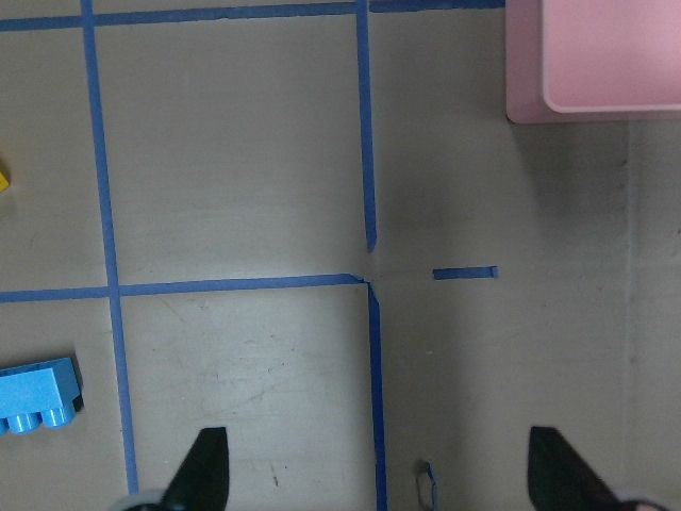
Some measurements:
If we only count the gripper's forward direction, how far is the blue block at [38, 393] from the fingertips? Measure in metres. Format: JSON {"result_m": 0.264}
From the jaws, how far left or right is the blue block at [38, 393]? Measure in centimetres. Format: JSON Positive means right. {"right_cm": -28.4}
